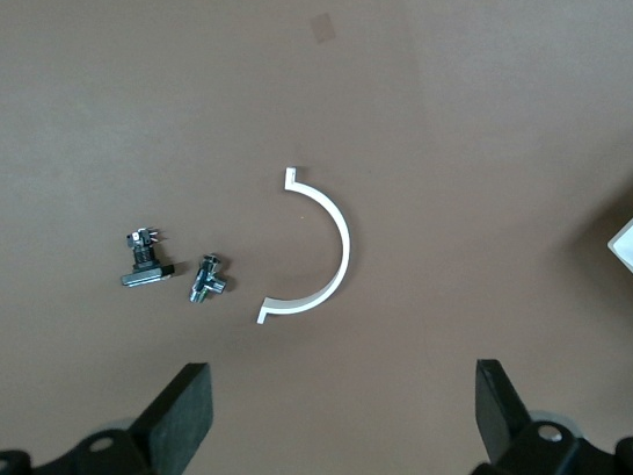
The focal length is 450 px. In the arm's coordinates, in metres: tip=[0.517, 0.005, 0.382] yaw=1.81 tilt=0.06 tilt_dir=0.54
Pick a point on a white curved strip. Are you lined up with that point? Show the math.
White curved strip: at (271, 306)
Going straight down, the gripper lands at: (360, 205)
Gap right in the picture ≈ -0.112 m
Gap up in the picture ≈ -0.121 m
Picture right, in the arm's axes = (cos(yaw), sin(yaw)) = (cos(1.81), sin(1.81)) = (-0.237, 0.972)
Picture up, in the arm's axes = (-sin(yaw), cos(yaw)) = (-0.972, -0.237)
Move = gap right · picture right + gap up · picture up = -0.112 · (-0.237, 0.972) + (-0.121) · (-0.972, -0.237) = (0.144, -0.080) m
Goal = tip + move = (0.517, 0.005) + (0.144, -0.080) = (0.661, -0.075) m
Distance to move = √(0.144² + (-0.080)²) = 0.165 m
Lined up (within 0.02 m)? 0.165 ≥ 0.02, so no
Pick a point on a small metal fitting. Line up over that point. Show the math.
Small metal fitting: at (206, 282)
Going straight down, the gripper lands at: (360, 205)
Gap right in the picture ≈ -0.190 m
Gap up in the picture ≈ -0.090 m
Picture right, in the arm's axes = (cos(yaw), sin(yaw)) = (cos(1.81), sin(1.81)) = (-0.237, 0.972)
Picture up, in the arm's axes = (-sin(yaw), cos(yaw)) = (-0.972, -0.237)
Move = gap right · picture right + gap up · picture up = -0.190 · (-0.237, 0.972) + (-0.090) · (-0.972, -0.237) = (0.133, -0.163) m
Goal = tip + move = (0.517, 0.005) + (0.133, -0.163) = (0.650, -0.158) m
Distance to move = √(0.133² + (-0.163)²) = 0.210 m
Lined up already (within 0.02 m)? 0.210 ≥ 0.02, so no
